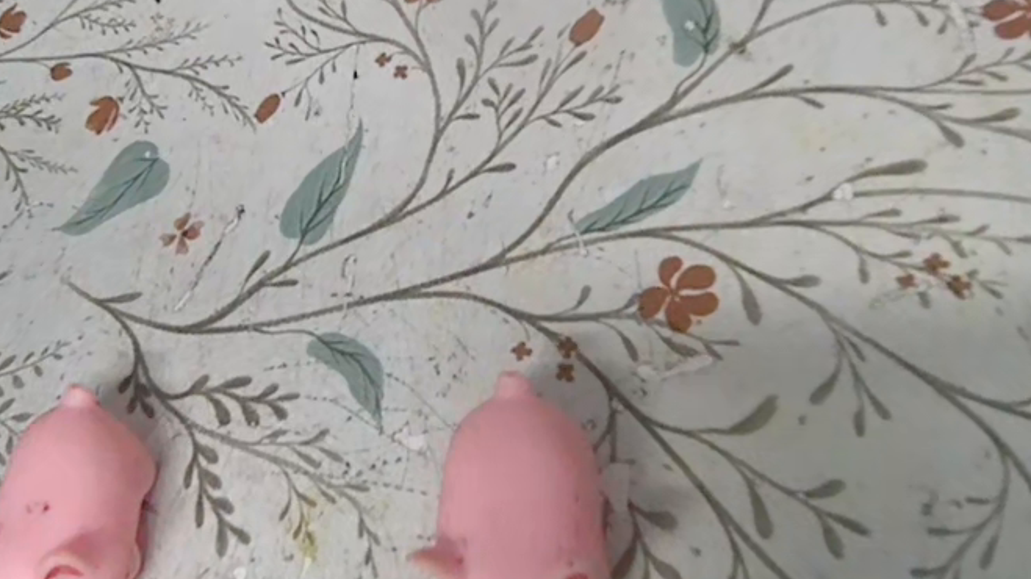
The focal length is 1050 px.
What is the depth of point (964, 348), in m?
0.195
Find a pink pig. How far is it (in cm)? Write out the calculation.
Location: (517, 559)
Endpoints: (440, 504), (606, 559)
Size in the image = √((606 − 440)² + (559 − 504)²) = 175 px
True size ≈ 3.1 cm
Distance from the camera = focal length × true size / size in the image = 1050 × 3.1 / 175 = 18.6 cm
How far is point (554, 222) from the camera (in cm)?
23.4
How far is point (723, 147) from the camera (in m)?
0.228
